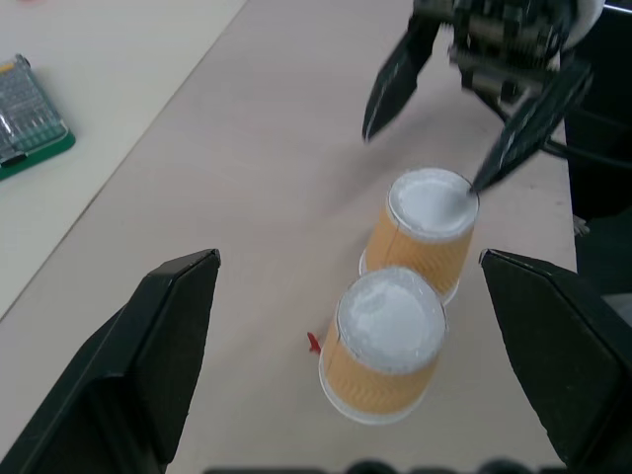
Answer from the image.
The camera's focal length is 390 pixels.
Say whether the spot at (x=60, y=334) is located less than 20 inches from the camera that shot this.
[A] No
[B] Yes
B
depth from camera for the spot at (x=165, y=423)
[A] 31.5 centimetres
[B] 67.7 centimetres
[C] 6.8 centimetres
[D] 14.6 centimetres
C
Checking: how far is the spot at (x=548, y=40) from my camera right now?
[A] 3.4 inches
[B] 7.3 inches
B
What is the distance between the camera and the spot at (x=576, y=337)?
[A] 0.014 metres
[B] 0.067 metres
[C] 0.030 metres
B
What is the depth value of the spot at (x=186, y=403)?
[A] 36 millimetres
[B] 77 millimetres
B
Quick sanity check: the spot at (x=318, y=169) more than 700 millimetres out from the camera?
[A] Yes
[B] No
B
